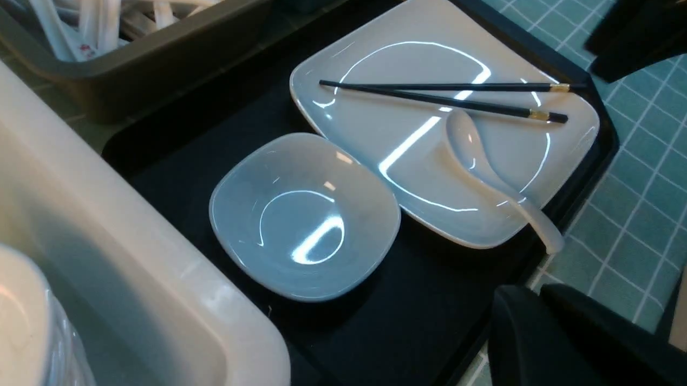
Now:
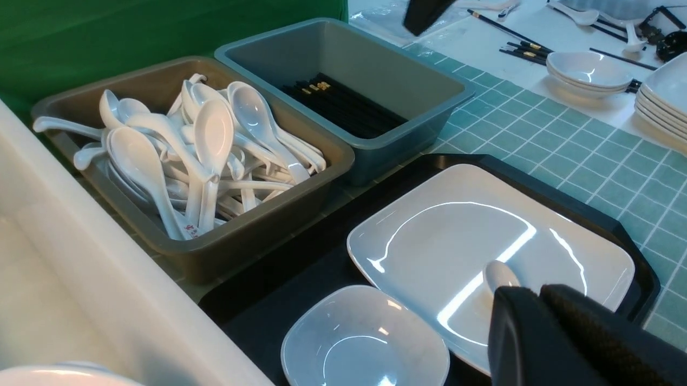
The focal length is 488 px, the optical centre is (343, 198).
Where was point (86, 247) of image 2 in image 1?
out of view
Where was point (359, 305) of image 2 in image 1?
[302, 156]
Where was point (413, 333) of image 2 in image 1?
[363, 189]
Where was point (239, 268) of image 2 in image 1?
[155, 106]
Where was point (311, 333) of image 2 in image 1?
[246, 185]
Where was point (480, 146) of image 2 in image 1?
out of view
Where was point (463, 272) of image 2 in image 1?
[415, 124]
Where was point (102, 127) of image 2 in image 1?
out of view
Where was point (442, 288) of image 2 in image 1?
[396, 140]
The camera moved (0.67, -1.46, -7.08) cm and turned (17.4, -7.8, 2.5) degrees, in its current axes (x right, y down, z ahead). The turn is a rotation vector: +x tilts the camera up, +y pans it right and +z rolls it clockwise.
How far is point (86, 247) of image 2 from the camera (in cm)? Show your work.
Same point in image 1: out of view, so can't triangulate
Depth by eye ≈ 35.2 cm
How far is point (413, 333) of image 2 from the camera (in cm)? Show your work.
Same point in image 1: (363, 189)
Lens distortion: small
Corrected for the turn = (363, 189) rotated by (-17.4, 7.8, -2.5) degrees = (436, 340)
Disparity in x = 436 - 413 = 23 px
Pixels from centre = 436 - 343 = 93 px
Depth = (focal length · move right - pixels from centre · move ahead) / disparity = (488 · 0.67 - 93 · (-7.08)) / 23 = (326.96 - (-658.44)) / 23 = 985.4 / 23 = 42.8 cm
